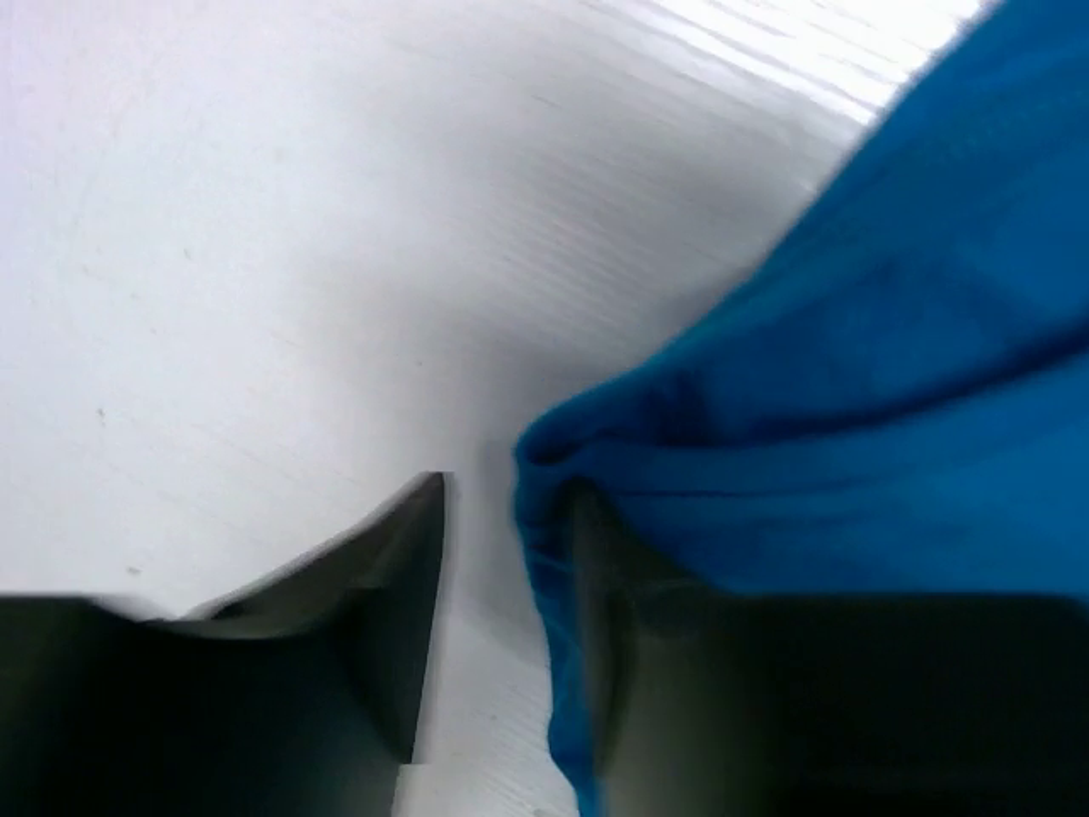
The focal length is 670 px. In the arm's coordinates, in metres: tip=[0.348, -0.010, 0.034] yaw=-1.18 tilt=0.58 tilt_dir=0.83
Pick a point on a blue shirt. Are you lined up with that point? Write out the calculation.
Blue shirt: at (853, 375)
Spot straight below the gripper: (532, 454)
Error right in the image ≈ 0.070 m
Error up in the image ≈ 0.028 m
Image right, in the arm's axes = (cos(yaw), sin(yaw)) = (cos(-1.18), sin(-1.18)) = (0.381, -0.925)
Image up, in the arm's axes = (-sin(yaw), cos(yaw)) = (0.925, 0.381)
Move = error right · image right + error up · image up = 0.070 · (0.381, -0.925) + 0.028 · (0.925, 0.381) = (0.053, -0.054) m
Target = tip + move = (0.348, -0.010) + (0.053, -0.054) = (0.401, -0.064) m
Length of the move = √(0.053² + (-0.054)²) = 0.076 m
Lined up (within 0.02 m)? 0.076 ≥ 0.02, so no
